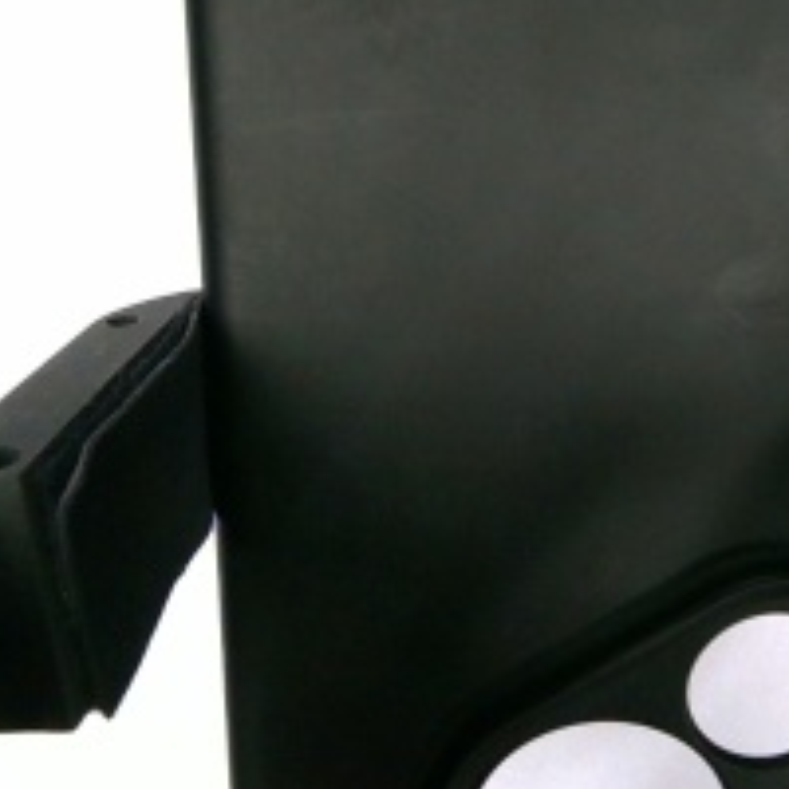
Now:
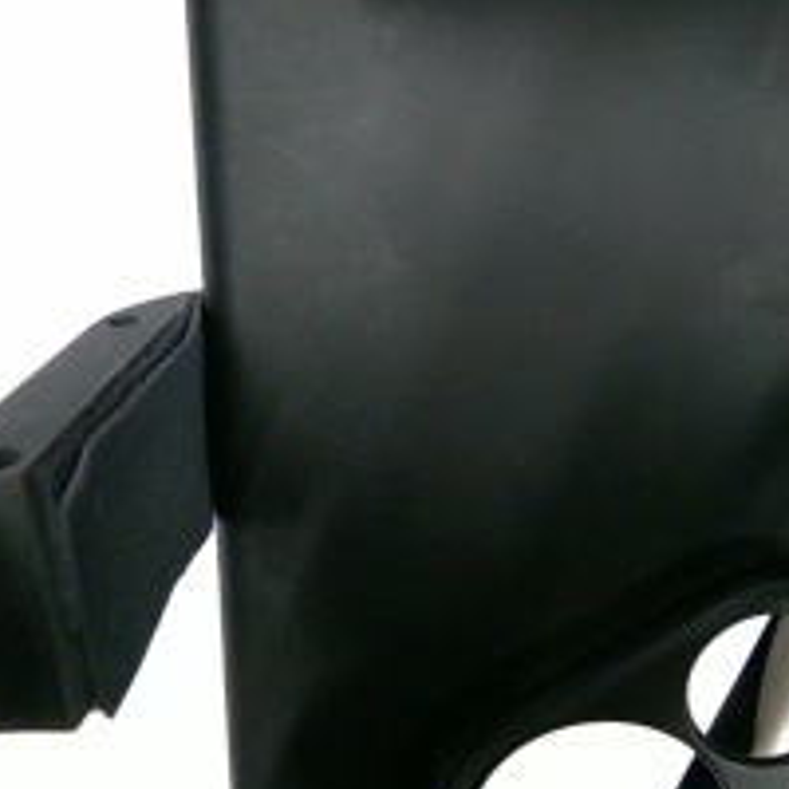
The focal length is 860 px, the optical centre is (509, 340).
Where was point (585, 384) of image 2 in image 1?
moved
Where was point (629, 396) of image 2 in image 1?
moved
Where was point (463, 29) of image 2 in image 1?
moved
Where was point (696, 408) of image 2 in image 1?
moved
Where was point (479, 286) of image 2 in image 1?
moved
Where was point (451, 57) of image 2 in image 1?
moved
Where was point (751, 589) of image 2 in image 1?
on the gripper
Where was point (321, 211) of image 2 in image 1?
moved
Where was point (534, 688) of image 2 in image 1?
on the gripper
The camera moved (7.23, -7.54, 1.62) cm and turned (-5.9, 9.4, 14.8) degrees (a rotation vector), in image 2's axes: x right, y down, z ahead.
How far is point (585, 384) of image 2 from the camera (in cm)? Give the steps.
Match in image 1: it moved, so can't triangulate
Depth by eye ~ 8.2 cm
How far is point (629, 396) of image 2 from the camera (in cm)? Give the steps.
Match in image 1: it moved, so can't triangulate
Depth by eye ~ 8.2 cm
